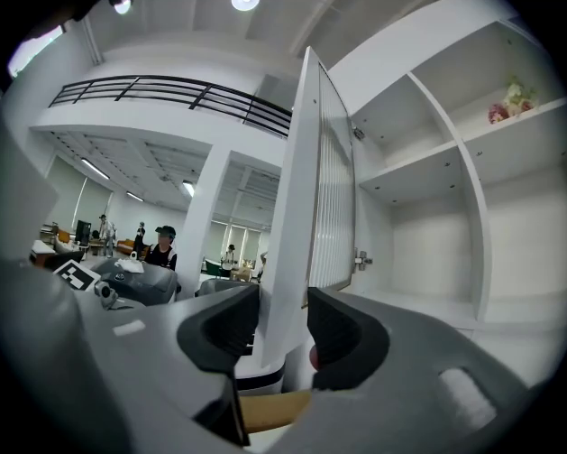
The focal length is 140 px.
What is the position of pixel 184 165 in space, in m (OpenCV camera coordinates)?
(-1.826, -1.114, 2.043)

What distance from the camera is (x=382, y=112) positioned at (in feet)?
1.120

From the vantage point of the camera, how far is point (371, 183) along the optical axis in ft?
1.077

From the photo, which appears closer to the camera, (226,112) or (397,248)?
(397,248)

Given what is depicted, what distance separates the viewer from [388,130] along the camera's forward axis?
40.4 cm

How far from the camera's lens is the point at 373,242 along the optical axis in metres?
0.353

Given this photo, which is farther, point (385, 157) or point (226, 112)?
point (226, 112)

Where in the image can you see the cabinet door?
(297,176)

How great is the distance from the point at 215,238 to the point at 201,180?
489.4 cm

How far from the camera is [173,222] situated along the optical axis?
4.607 meters

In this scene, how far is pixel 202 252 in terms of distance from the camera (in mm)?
1165

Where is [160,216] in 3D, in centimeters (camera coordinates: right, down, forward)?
(-493.1, -39.5, 438.3)

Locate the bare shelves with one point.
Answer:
[427, 221]

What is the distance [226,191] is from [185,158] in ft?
3.431

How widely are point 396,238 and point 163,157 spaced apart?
10.365 ft

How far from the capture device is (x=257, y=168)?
5.357 feet

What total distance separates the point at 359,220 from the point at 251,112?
227.5 centimetres

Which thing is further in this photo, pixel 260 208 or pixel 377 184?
pixel 260 208

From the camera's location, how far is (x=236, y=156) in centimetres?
142.4
